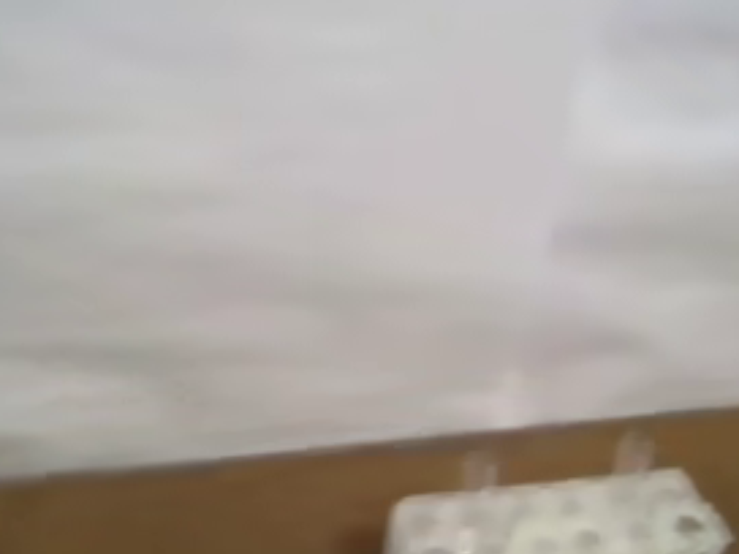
Input: Which is farther from the spot the photo was taken from, the surface at (153, 47) or the surface at (362, 300)?
Output: surface at (362, 300)
Input: Which is farther from the spot the photo was taken from, the surface at (696, 511) or the surface at (199, 416)?
Output: surface at (199, 416)
Input: Which is farther from the spot the photo was taken from, the surface at (702, 313) or the surface at (294, 267)?
Output: surface at (702, 313)
Input: Give me the depth of the surface at (44, 305). (in cm) Number only.
Output: 51.6
Input: What distance separates the surface at (702, 313) from the surface at (44, 305)? (in cm) Number only.
Output: 45.0
Input: Estimate the true distance between the surface at (153, 47) and the surface at (696, 511). (in cm) Number only.
Output: 38.5
